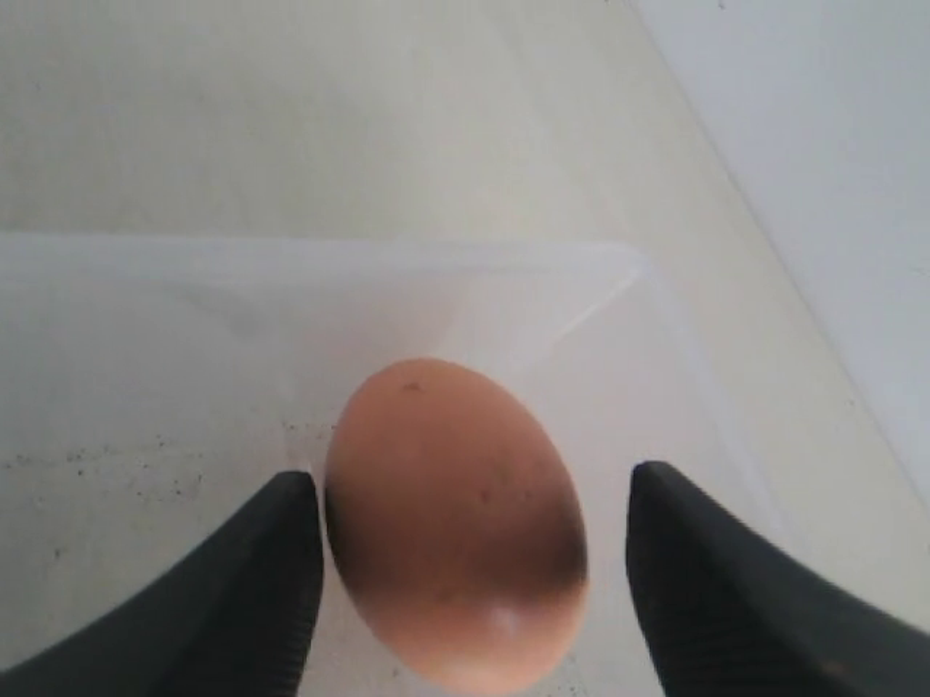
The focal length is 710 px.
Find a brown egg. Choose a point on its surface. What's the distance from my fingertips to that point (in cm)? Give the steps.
Where the fingertips would meet: pixel (472, 521), depth ≈ 12.0 cm
Brown egg: pixel (457, 529), depth ≈ 10.6 cm
Forward = object depth - fingertip depth = 10.6 - 12.0 = -1.4 cm
Right of the fingertips ≈ -0.2 cm
Down from the fingertips ≈ -0.3 cm
Straight-line distance = sqrt(forward^2 + right^2 + down^2) = sqrt((-1.4)^2 + (-0.2)^2 + (-0.3)^2) = 1.4 cm
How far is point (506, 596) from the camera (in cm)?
10.5
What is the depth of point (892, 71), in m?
0.26
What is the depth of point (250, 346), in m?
0.15
